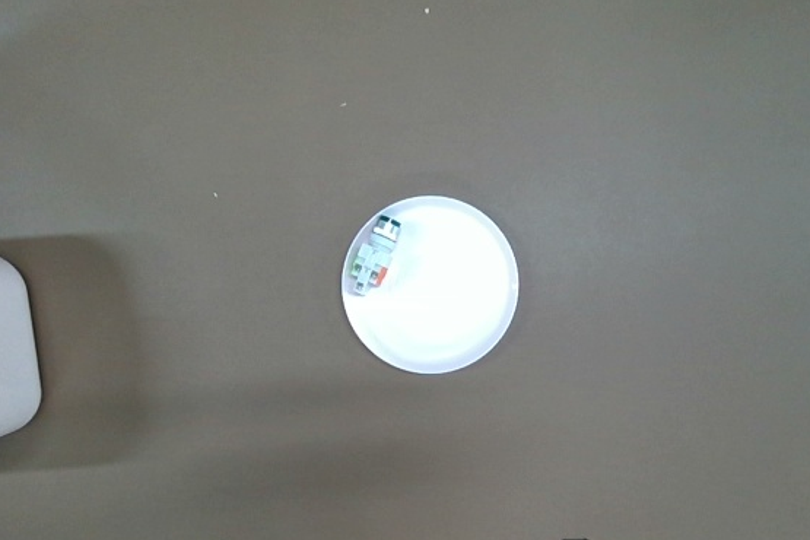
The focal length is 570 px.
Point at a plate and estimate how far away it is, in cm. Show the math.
Location: (440, 308)
Opposite edges: (342, 284), (518, 284)
Apparent span = 518 − 342 = 176 px
Physical span ≈ 18.4 cm
Distance = focal length × physical span ÷ apparent span = 570 × 18.4 ÷ 176 = 59.6 cm
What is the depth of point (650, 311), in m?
0.599
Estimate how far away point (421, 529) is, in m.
0.627
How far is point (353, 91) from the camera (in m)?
0.589
